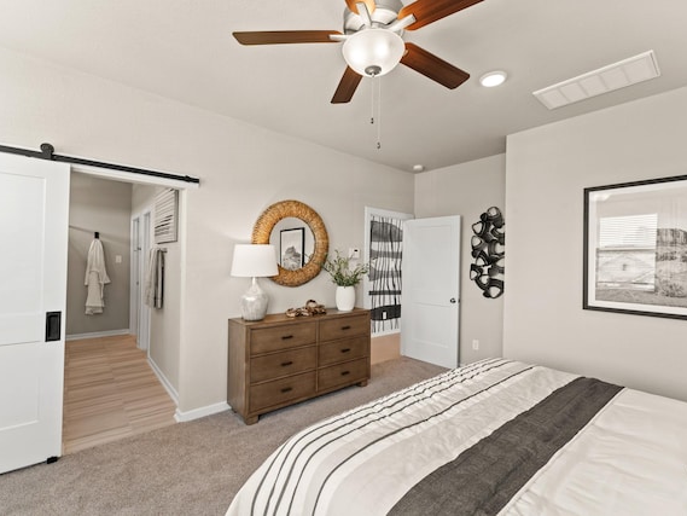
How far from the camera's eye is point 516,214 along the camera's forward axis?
127 inches

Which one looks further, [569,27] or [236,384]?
[236,384]

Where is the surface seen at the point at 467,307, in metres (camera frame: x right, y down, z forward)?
(1.56, 0.62, 4.18)

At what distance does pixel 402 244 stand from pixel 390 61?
11.6 ft

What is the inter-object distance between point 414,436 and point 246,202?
8.54ft

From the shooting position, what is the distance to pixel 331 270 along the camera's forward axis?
389 cm

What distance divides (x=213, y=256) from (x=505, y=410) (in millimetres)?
2560

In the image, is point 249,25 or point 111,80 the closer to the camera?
point 249,25

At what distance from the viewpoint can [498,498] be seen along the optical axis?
103 centimetres

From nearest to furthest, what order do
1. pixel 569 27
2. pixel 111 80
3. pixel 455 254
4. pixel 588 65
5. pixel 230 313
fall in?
pixel 569 27, pixel 588 65, pixel 111 80, pixel 230 313, pixel 455 254

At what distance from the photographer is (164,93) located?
2740mm

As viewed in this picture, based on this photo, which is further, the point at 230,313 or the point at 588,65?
the point at 230,313

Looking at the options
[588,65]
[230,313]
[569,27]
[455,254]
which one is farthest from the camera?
[455,254]

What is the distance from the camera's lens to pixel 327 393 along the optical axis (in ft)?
11.2

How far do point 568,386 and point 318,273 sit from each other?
98.7 inches

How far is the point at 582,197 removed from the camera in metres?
2.80

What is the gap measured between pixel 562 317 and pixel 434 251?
6.01ft

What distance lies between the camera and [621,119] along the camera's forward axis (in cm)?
262

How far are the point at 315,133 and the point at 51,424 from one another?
314cm

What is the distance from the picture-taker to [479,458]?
1.22 metres

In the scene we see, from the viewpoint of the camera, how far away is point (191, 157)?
2.95m

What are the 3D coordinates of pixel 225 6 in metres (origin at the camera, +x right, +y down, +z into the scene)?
(-0.62, -1.31, 1.78)

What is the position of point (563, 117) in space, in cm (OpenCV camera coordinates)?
(192, -122, 288)
